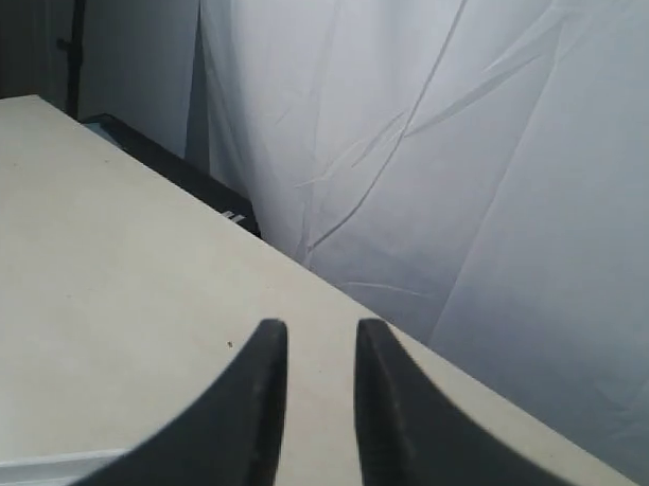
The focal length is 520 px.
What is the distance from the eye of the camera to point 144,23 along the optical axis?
3.807 feet

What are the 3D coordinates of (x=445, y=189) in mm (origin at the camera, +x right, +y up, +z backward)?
(167, 75, -716)

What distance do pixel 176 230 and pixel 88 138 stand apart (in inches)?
11.35

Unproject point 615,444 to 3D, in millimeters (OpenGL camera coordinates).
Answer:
(374, -259, -689)

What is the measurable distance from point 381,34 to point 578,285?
1.346 feet

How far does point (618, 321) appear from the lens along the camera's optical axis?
633 mm

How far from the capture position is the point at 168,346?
0.56 m

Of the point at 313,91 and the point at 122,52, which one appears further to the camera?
the point at 122,52

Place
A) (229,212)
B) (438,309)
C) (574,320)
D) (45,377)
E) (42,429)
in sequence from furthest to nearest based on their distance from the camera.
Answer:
(229,212), (438,309), (574,320), (45,377), (42,429)

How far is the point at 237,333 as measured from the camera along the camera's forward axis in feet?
1.98

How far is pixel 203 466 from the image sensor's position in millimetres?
65

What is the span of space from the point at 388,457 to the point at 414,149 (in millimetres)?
674

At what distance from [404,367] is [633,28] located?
0.57 m

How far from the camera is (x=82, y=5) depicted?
93.8 centimetres

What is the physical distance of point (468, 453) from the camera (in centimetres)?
7.0

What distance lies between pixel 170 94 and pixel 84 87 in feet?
1.24

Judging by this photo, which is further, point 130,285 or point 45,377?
point 130,285

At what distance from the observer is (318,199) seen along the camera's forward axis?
34.59 inches

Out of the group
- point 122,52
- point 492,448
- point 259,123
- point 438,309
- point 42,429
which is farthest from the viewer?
point 122,52

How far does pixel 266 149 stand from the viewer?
920mm

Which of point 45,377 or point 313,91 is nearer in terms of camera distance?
point 45,377

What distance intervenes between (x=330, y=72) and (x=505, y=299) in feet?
1.34

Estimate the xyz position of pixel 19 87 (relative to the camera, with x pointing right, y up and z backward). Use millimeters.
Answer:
(-896, 459, -1536)
